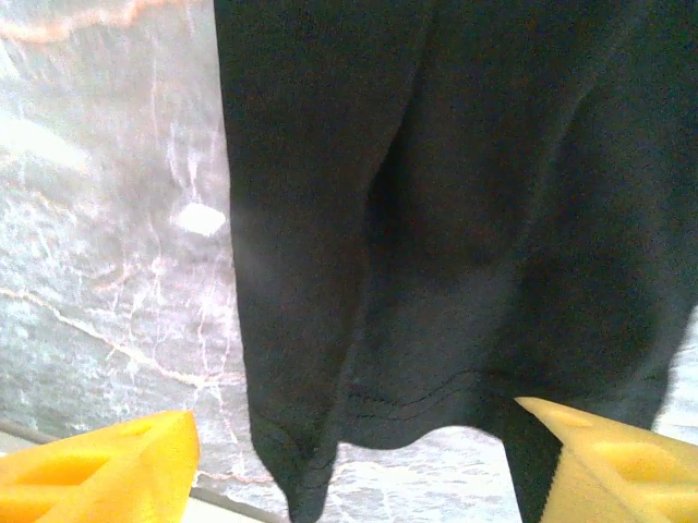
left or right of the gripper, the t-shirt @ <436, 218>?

Right.

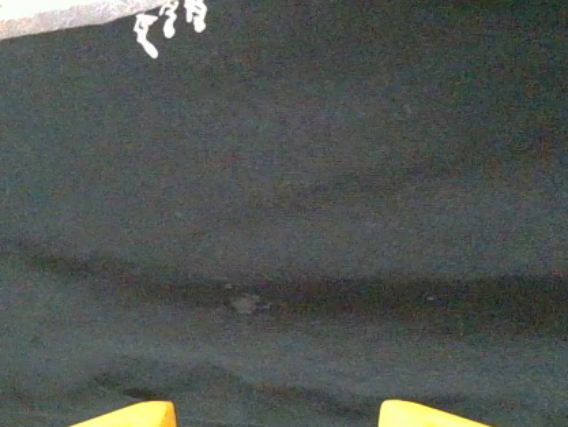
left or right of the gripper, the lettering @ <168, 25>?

Left.

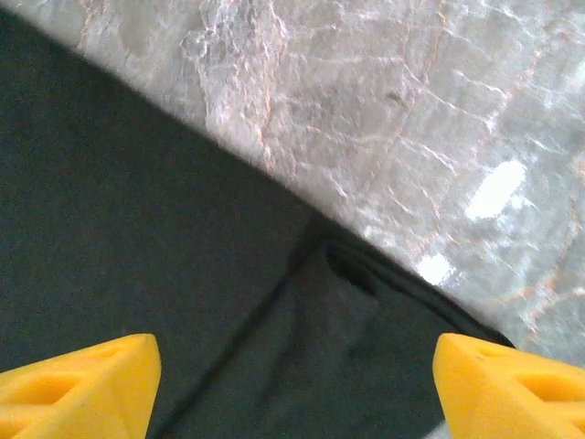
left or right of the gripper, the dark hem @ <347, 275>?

Right.

